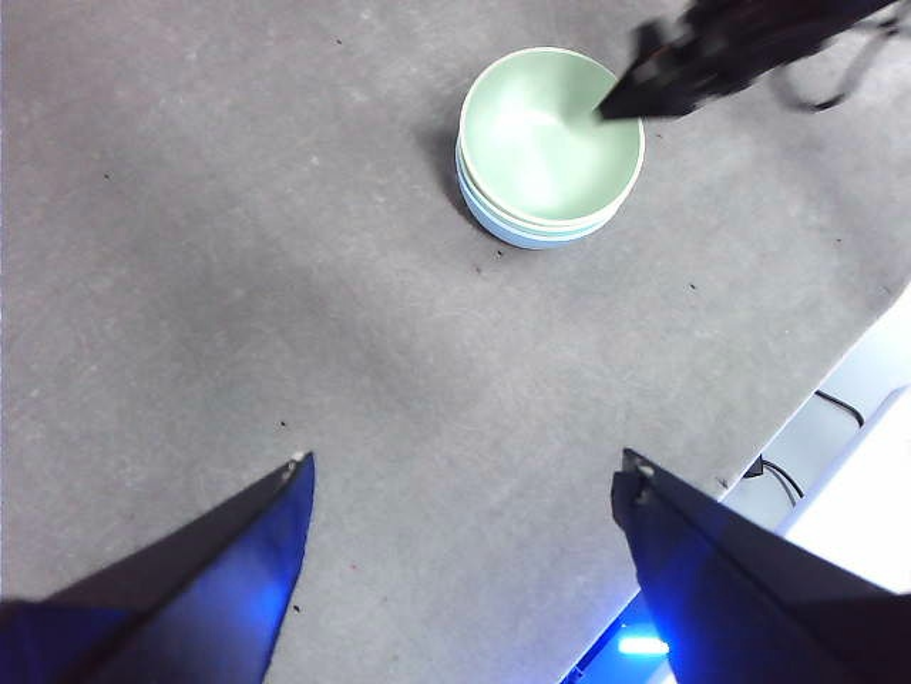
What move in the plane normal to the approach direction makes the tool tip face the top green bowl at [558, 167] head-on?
I'd say 7.6 cm right and 2.1 cm up.
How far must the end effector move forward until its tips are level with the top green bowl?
About 43.5 cm along the axis.
